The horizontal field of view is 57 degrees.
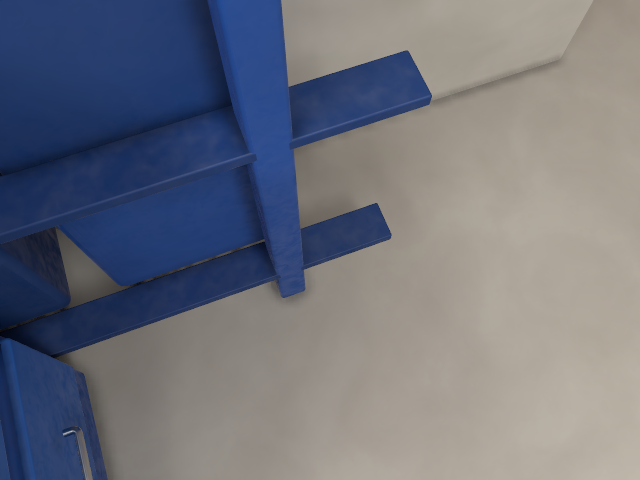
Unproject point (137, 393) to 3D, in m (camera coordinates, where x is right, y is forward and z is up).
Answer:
(-0.528, 1.719, -0.444)

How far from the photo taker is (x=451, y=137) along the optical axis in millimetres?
2036

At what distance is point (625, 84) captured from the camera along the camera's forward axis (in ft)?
6.94

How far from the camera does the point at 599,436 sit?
1.67 metres

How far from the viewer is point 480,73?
2.04m

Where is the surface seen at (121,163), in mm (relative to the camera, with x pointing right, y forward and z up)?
(-334, 1000, 129)

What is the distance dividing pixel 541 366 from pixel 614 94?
1.03m

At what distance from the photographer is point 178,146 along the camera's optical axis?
3.322 feet

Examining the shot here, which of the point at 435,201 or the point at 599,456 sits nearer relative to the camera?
the point at 599,456

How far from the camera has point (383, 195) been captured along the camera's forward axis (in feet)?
6.41

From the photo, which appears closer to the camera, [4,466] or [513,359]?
[4,466]

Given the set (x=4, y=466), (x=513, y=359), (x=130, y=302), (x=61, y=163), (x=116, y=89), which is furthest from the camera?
(x=513, y=359)

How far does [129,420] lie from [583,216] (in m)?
1.53

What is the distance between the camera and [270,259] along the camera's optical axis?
5.339 ft

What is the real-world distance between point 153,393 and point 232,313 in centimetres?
32.1

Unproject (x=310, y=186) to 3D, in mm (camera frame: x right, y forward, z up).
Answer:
(-31, 1967, 177)

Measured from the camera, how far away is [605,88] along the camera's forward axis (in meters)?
2.11

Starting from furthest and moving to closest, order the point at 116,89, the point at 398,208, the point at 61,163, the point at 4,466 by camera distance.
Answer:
the point at 398,208, the point at 4,466, the point at 61,163, the point at 116,89

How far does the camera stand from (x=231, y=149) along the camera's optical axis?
1.01m

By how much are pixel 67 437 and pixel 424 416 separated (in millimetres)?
939

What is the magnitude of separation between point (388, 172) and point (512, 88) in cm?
56.5

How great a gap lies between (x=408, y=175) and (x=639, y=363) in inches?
35.29

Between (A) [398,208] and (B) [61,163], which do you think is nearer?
(B) [61,163]
